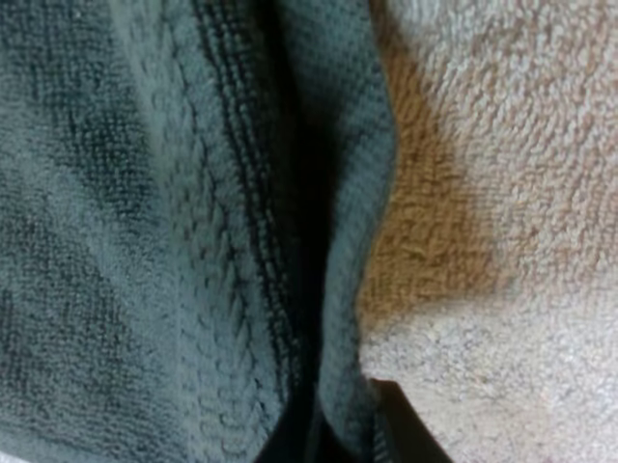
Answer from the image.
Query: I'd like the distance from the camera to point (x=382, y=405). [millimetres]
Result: The camera is 85 mm from point (x=382, y=405).
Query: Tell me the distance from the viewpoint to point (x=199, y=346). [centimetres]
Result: I'd say 14.0 cm.
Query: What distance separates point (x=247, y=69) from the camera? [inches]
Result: About 4.8 in from the camera.
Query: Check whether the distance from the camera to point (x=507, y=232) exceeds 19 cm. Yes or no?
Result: No.
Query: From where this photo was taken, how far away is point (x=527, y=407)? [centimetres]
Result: Maybe 17.7 cm.
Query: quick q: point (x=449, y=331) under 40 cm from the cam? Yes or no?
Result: Yes.
